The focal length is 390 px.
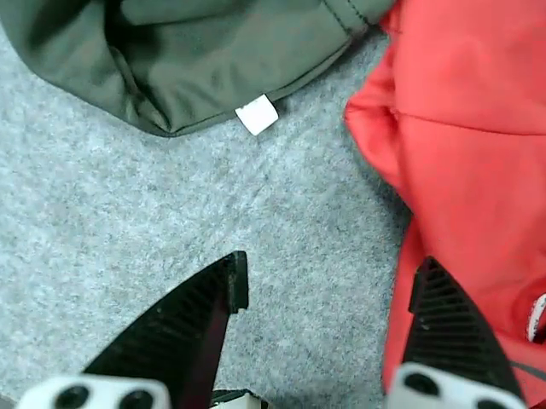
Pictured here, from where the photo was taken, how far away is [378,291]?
0.654 ft

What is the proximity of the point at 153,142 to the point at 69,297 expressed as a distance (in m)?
0.095

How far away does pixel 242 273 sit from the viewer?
0.125m

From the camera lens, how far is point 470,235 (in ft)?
0.501

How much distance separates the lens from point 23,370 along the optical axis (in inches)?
8.56

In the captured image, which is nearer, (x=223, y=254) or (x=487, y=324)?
(x=487, y=324)

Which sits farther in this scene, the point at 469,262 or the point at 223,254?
the point at 223,254

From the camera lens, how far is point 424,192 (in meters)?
0.151

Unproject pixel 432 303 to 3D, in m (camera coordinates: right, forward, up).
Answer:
(0.045, 0.102, -0.027)

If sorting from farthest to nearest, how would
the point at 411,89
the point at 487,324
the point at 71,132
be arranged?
the point at 71,132 → the point at 411,89 → the point at 487,324

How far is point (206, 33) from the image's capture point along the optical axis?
15.5 centimetres

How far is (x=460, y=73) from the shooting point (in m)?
0.138

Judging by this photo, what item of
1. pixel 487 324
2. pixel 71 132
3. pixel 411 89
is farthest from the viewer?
pixel 71 132

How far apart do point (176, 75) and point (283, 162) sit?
60 mm

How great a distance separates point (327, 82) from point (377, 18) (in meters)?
0.037

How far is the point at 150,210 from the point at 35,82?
7.6 cm

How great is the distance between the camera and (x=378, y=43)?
16.5cm

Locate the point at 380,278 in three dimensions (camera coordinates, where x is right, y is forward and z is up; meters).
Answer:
(0.060, 0.198, -0.040)

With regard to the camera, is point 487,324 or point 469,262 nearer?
point 487,324

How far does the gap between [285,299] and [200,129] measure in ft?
0.313

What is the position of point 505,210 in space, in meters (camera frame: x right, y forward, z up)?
(0.093, 0.149, -0.005)

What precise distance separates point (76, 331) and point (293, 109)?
6.42 inches

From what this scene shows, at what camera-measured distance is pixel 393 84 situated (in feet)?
0.507
